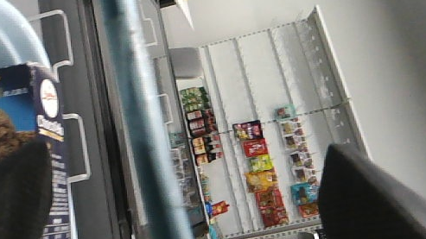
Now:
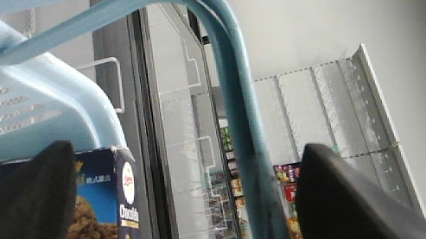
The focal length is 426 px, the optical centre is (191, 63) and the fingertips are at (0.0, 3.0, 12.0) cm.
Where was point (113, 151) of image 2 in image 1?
[29, 66]
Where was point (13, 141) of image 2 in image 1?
out of view
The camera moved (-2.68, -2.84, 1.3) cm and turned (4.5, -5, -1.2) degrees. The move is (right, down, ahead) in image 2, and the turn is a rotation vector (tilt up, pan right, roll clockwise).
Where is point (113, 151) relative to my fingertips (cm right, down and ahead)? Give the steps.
In image 1: (29, 66)
Lens distortion: small
Corrected for the turn = (29, 66) rotated by (-4.5, 5, 1.2) degrees = (69, 96)
Parallax in y = 96 - 151 = -55 px
Pixels from centre = 96 - 63 = 33 px
Depth = (focal length * move down - pixels from centre * move ahead) / parallax = (426 * (-2.84) - 33 * 1.3) / (-55) = (-1209.84 - 42.9) / (-55) = -1252.74 / (-55) = 22.8 cm
Right of the camera = (x - centre x) * depth / focal length = (113 - 191) * 22.8 / 426 = -4.2 cm
Down from the camera = (y - centre y) * depth / focal length = (151 - 63) * 22.8 / 426 = 4.7 cm
From the fingertips = (right, down, depth) - fingertips = (-4.2, 4.7, 22.8) - (0.0, 3.0, 12.0) = (-4.2, 1.7, 10.8) cm
Between the fingers? no
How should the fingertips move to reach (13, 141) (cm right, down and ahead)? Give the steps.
In image 1: out of view, so can't triangulate
Estimated depth ~ 26.1 cm
Right of the camera = (x - centre x) * depth / focal length = (13 - 191) * 26.1 / 426 = -10.9 cm
Down from the camera = (y - centre y) * depth / focal length = (141 - 63) * 26.1 / 426 = 4.8 cm
From the fingertips = (right, down, depth) - fingertips = (-10.9, 4.8, 26.1) - (0.0, 3.0, 12.0) = (-10.9, 1.8, 14.1) cm
Between the fingers? no
